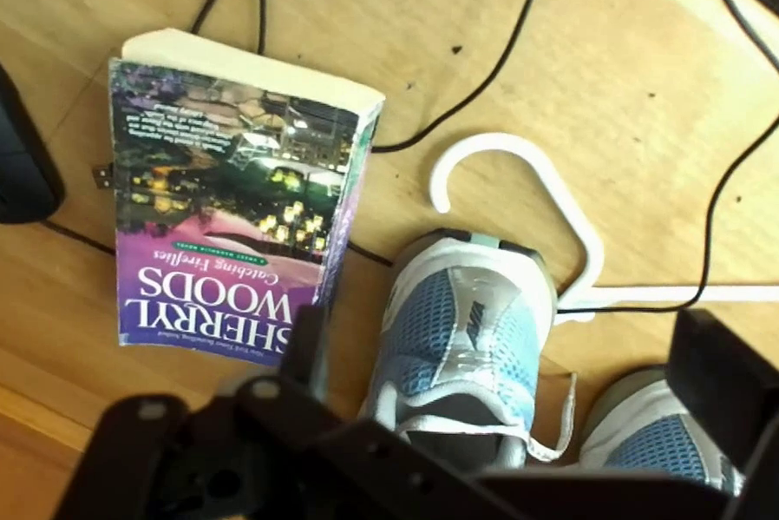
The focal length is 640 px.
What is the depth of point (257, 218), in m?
0.288
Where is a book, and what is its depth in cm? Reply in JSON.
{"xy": [224, 207], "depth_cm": 28.7}
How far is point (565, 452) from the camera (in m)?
0.398
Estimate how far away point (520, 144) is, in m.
0.300
